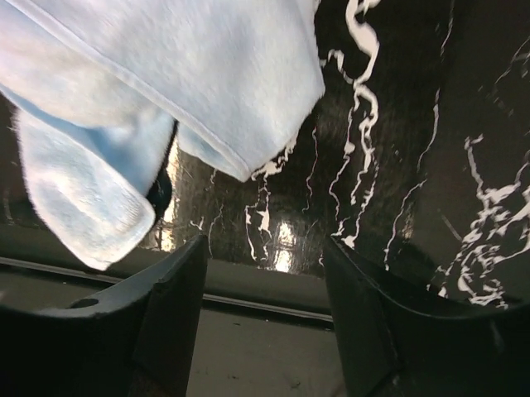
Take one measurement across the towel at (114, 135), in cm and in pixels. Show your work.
Actual size ~ 18.7 cm
Edge pixels: (17, 135), (293, 135)
Size in the image = 293 - 17 = 276 px
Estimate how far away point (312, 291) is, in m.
0.256
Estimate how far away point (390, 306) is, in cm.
7.2
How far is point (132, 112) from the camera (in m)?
0.204
